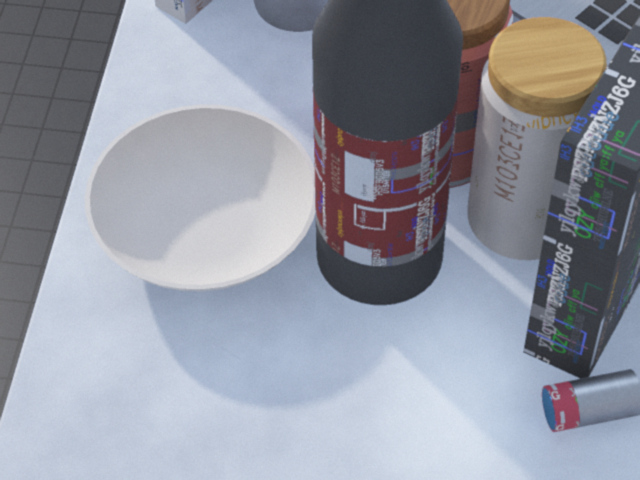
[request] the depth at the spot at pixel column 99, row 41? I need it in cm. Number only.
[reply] 227.1
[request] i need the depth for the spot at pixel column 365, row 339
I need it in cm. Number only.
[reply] 90.1
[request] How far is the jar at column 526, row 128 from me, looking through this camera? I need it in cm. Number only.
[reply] 83.1
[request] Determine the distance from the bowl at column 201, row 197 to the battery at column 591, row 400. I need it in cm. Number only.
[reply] 27.1
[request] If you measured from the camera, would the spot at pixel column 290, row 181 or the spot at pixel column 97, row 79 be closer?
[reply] spot at pixel column 290, row 181
